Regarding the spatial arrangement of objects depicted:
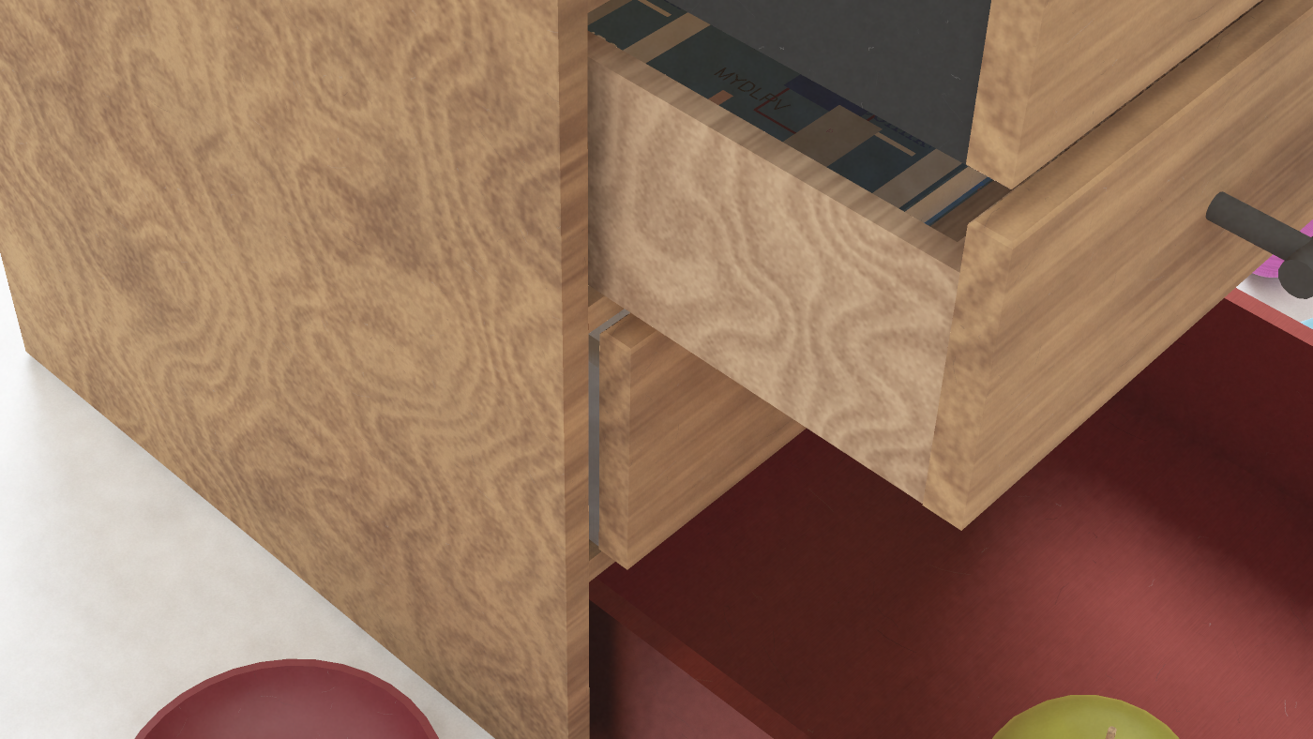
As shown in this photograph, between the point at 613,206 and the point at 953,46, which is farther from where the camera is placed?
the point at 613,206

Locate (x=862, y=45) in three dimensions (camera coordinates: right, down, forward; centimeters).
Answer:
(4.4, -7.0, 45.2)

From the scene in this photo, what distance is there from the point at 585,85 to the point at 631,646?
21.7cm

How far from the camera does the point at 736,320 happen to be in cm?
53.6

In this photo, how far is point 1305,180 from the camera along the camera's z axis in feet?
1.891

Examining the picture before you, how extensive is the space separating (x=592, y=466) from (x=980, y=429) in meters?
0.167

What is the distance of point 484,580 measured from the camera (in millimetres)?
676

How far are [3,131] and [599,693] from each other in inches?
11.86

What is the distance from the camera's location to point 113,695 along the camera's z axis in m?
0.746

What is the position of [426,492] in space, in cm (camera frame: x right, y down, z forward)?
(-7.4, 4.0, 67.3)

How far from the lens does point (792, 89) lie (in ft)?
2.013

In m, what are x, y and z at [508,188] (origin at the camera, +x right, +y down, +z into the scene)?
(-0.038, -0.047, 0.548)

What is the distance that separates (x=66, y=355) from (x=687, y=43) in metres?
0.336

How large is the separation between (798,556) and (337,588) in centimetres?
17.0

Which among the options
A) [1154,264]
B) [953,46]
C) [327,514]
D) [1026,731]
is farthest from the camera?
[327,514]

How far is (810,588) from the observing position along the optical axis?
77.0cm

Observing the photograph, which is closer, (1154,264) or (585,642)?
(1154,264)

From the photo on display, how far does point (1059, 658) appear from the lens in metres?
0.749

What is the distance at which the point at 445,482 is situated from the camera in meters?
0.660

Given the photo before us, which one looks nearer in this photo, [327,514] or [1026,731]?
[1026,731]

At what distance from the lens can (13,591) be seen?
0.780m

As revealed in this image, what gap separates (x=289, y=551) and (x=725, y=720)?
0.210m

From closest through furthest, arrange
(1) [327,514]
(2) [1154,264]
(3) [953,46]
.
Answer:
1. (3) [953,46]
2. (2) [1154,264]
3. (1) [327,514]
